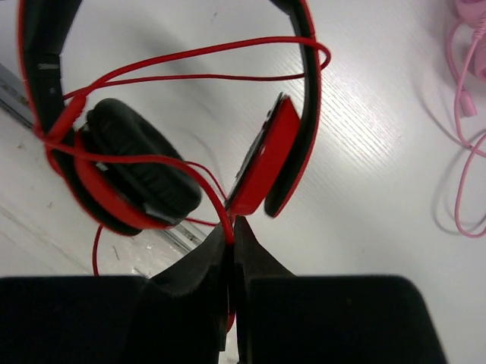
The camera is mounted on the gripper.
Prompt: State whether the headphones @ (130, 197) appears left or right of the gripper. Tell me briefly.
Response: To line up with the headphones @ (130, 197), the gripper must shift left.

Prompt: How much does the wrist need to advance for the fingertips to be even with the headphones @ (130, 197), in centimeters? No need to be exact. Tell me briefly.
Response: For the fingertips to be even with the headphones @ (130, 197), the arm must advance 3 cm.

